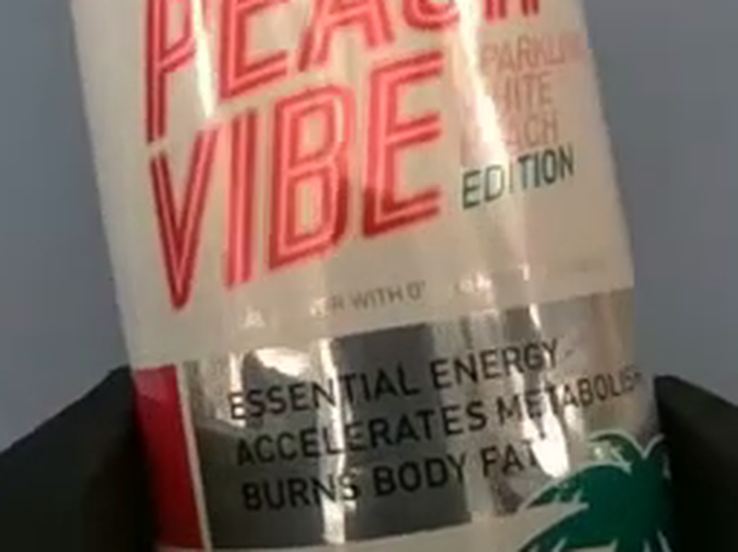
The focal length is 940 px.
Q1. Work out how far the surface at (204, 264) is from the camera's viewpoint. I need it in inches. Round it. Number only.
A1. 3

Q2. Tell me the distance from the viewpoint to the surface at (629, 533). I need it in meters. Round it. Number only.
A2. 0.08

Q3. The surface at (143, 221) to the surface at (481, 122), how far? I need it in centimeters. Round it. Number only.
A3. 3

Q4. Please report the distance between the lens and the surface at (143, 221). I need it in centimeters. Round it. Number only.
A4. 9

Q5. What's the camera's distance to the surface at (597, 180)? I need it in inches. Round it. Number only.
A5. 4

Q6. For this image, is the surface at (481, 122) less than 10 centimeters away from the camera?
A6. yes

